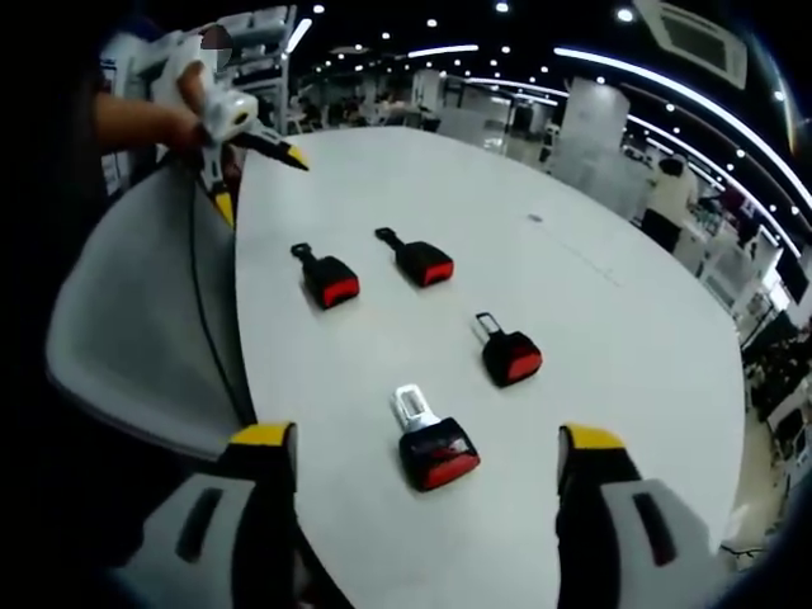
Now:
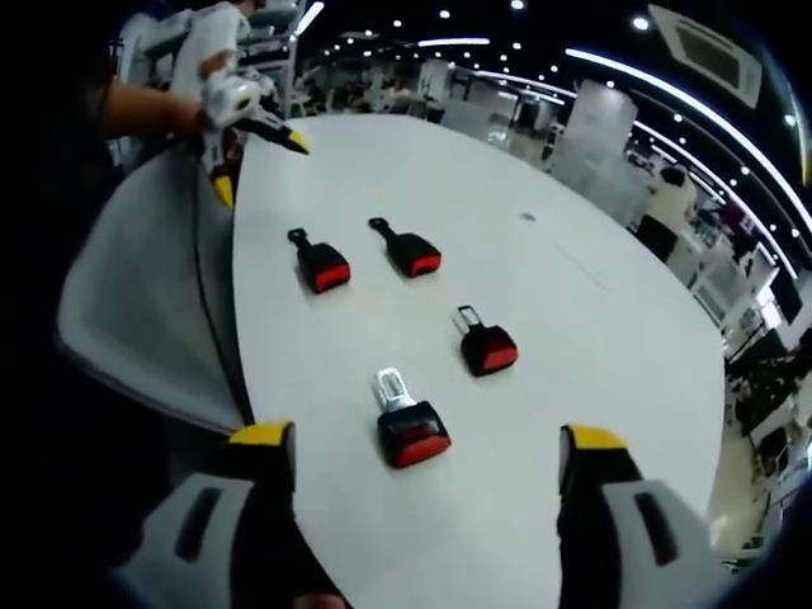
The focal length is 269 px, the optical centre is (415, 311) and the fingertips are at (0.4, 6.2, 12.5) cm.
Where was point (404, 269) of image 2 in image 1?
[415, 279]
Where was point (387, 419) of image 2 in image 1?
[410, 439]
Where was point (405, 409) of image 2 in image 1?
[428, 427]
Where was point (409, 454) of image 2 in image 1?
[435, 477]
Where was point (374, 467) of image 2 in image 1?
[398, 490]
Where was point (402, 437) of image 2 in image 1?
[427, 458]
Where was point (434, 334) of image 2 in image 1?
[452, 344]
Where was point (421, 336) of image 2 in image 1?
[439, 348]
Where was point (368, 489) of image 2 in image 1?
[392, 513]
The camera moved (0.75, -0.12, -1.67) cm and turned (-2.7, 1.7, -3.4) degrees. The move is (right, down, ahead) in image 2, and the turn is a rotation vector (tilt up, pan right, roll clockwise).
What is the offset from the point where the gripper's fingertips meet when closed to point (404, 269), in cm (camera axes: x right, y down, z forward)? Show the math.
In image 1: (415, 279)
Lens distortion: small
With the camera's turn undone = (415, 279) rotated by (2.7, -1.7, 3.4) degrees = (409, 266)
Parallax in x = 409 - 404 = 5 px, too small to triangulate
Depth by eye ~ 34.5 cm
Right of the camera = (x - centre x) * depth / focal length = (404 - 415) * 34.5 / 269 = -1.4 cm
Down from the camera = (y - centre y) * depth / focal length = (269 - 311) * 34.5 / 269 = -5.4 cm
Offset = (right, down, depth) - fingertips = (-1.4, -5.4, 34.5) - (0.4, 6.2, 12.5) = (-1.8, -11.6, 22.0) cm
Is that point where the fingertips would close? no
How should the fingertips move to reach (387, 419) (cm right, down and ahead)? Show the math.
In image 1: (410, 439)
Lens distortion: small
With the camera's turn undone = (410, 439) rotated by (2.7, -1.7, 3.4) degrees = (395, 423)
Parallax in x = 395 - 387 = 8 px, too small to triangulate
Depth by eye ~ 20.1 cm
Right of the camera ~ -2.2 cm
Down from the camera ~ 8.5 cm
Offset = (right, down, depth) - fingertips = (-2.2, 8.5, 20.1) - (0.4, 6.2, 12.5) = (-2.6, 2.3, 7.6) cm
Is that point where the fingertips would close? no
